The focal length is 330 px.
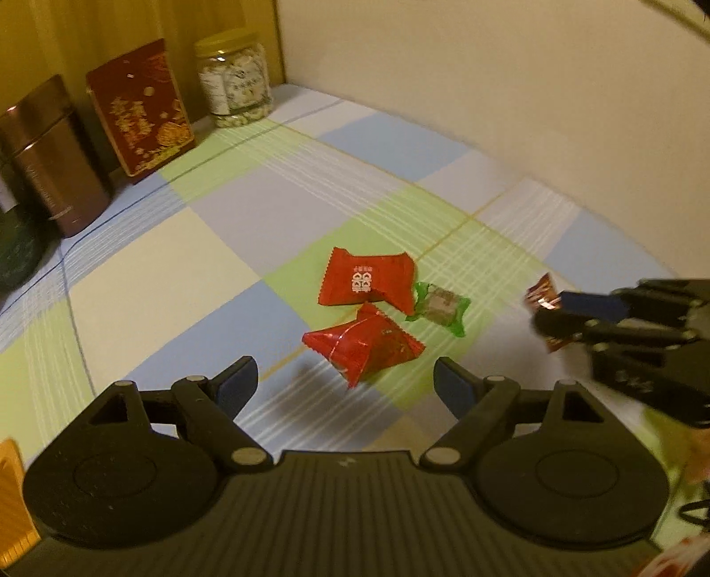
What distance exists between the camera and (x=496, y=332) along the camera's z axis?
214mm

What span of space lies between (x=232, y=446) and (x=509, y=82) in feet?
1.256

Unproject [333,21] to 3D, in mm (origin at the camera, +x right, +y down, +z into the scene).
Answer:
(-18, -380, 376)

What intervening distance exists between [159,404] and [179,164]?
0.386m

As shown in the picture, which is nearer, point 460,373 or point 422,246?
point 460,373

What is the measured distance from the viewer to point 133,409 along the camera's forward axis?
71mm

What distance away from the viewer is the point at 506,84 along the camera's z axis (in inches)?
11.02

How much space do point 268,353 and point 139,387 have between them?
0.346 ft

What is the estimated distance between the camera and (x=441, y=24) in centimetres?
28.0

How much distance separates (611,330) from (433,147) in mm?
299

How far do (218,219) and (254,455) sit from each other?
281mm

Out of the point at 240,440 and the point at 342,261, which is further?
the point at 342,261

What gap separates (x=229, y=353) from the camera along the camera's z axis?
21.7 centimetres

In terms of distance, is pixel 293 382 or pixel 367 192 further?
pixel 367 192

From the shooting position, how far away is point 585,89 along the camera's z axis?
0.215 metres

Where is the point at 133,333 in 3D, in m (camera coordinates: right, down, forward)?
(-0.174, 0.042, 0.229)

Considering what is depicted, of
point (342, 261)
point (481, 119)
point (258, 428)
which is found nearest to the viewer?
point (258, 428)

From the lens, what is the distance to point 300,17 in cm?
40.7

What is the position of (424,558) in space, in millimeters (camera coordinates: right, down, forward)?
(12, 41, 35)

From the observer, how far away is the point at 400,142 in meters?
0.371

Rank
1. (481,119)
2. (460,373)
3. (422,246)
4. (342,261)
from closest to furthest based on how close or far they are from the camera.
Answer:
(460,373) < (342,261) < (422,246) < (481,119)

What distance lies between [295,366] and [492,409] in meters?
0.151

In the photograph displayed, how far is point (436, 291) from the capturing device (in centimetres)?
21.9
